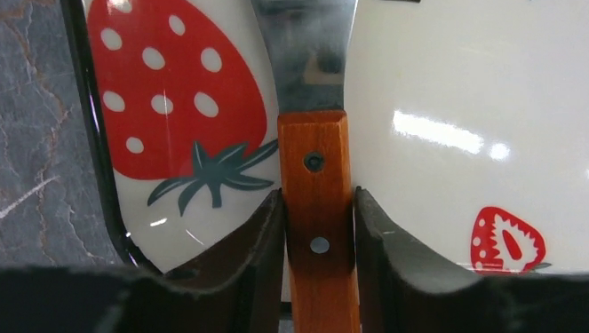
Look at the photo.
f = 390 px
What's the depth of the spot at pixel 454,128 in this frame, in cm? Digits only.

13.4

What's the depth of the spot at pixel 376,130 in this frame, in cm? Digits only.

13.7

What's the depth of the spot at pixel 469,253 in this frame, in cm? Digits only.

15.3

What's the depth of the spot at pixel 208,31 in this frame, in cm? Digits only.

13.0

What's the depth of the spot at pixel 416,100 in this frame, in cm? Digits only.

13.1

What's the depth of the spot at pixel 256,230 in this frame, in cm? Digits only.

10.3

